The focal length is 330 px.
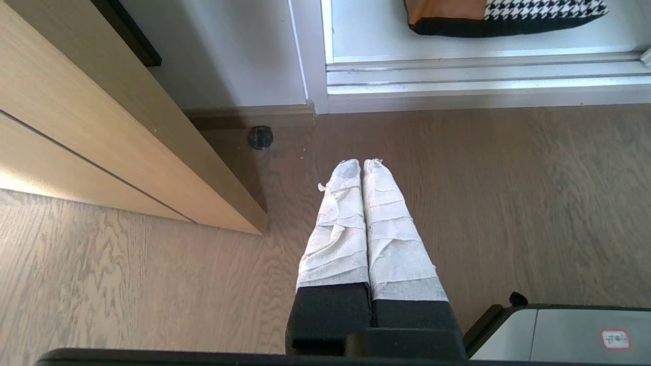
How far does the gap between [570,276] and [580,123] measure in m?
0.380

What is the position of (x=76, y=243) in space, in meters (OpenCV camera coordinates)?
(-0.573, 0.125, 0.758)

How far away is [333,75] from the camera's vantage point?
2.630ft

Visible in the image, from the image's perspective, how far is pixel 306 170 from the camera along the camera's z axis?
797 millimetres

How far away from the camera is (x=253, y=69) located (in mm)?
661

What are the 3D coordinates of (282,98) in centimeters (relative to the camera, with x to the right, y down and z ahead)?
(-9.8, -20.5, 75.3)

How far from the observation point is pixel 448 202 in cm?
75.8

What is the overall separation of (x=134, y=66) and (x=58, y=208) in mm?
723

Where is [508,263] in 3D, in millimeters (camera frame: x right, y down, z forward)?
(391, 160, 707)

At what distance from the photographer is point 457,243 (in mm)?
726

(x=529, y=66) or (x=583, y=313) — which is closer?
(x=583, y=313)

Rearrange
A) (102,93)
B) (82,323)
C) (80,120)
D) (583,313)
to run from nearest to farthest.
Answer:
(102,93) → (80,120) → (583,313) → (82,323)

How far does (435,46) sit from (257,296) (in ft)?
2.370

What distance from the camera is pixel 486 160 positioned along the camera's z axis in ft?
2.587

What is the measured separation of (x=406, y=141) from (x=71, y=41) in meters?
0.702

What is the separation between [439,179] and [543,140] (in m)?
0.279

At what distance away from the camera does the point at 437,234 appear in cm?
73.5

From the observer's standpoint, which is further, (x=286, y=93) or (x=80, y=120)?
(x=286, y=93)

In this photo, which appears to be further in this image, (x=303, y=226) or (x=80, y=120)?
(x=303, y=226)

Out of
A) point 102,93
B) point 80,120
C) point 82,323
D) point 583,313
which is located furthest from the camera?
point 82,323

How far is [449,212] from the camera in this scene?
0.750m

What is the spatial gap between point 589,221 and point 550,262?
0.445 ft

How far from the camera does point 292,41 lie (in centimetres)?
59.7
